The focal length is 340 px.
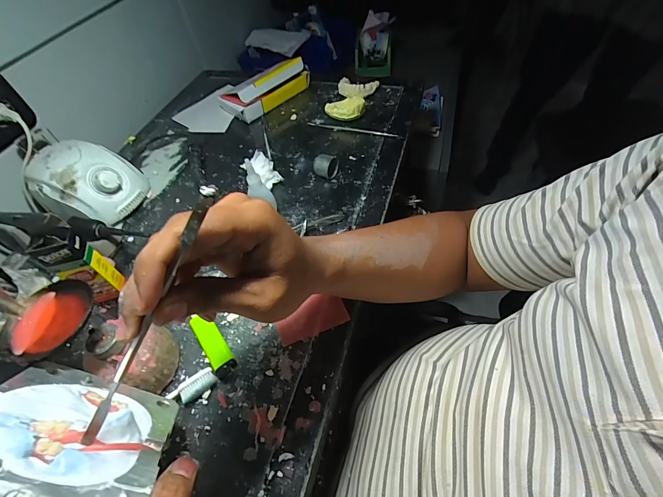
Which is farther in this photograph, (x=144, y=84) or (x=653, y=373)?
(x=144, y=84)

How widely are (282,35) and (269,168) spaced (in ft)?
2.098

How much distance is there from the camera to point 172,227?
0.557ft

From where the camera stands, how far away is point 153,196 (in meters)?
0.505

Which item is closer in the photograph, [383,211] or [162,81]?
[383,211]

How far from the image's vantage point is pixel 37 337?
267 millimetres

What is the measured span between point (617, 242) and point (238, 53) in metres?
0.912

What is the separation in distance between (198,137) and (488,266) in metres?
0.516

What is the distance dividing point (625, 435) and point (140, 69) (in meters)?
1.096

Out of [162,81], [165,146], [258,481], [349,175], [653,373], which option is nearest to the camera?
[653,373]

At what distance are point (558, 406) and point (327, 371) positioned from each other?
0.616 ft

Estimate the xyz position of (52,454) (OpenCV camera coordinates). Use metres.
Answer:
(-0.150, 0.111, 0.180)

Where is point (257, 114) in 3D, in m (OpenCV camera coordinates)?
(-0.131, -0.237, 0.596)

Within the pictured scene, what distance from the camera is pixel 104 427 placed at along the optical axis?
0.209 m

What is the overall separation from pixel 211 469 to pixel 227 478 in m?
0.016

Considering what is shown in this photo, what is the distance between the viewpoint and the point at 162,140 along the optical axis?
0.585 m

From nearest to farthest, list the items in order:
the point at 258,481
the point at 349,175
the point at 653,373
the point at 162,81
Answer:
the point at 653,373
the point at 258,481
the point at 349,175
the point at 162,81

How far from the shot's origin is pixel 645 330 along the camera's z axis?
0.192 metres

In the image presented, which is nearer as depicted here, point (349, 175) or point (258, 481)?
point (258, 481)

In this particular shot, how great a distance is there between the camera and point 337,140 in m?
0.549

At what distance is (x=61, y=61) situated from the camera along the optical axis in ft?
2.780

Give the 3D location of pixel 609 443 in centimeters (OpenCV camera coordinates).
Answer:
(15.1, 10.6, 18.3)

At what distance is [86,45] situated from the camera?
0.823m
